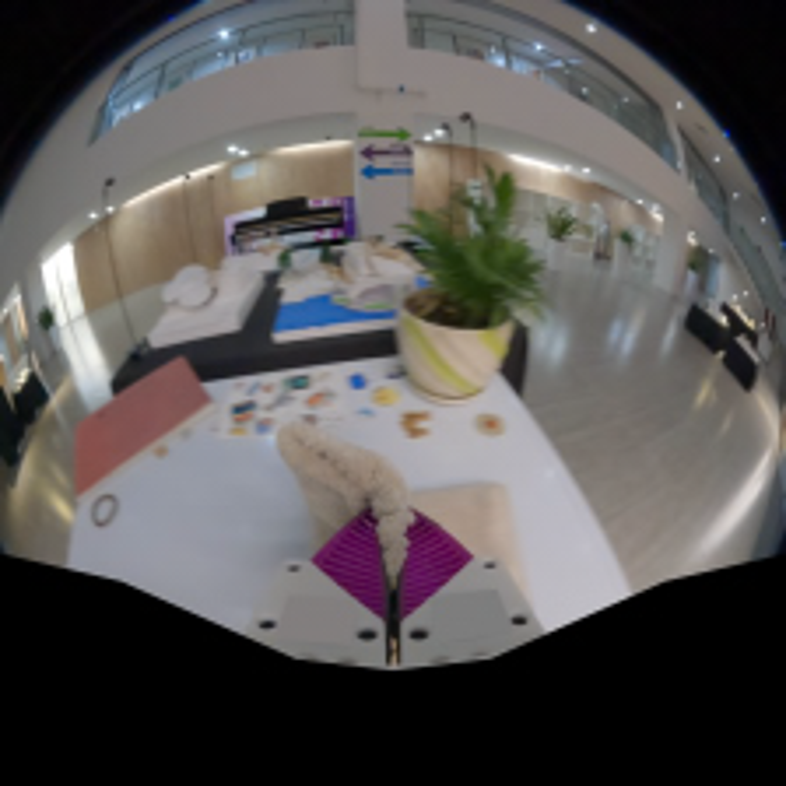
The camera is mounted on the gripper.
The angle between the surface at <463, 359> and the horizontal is 86°.
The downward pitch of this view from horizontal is 39°.
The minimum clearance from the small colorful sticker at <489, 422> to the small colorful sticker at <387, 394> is 13 cm.
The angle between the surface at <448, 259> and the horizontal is 69°.
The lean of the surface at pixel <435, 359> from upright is 5°.
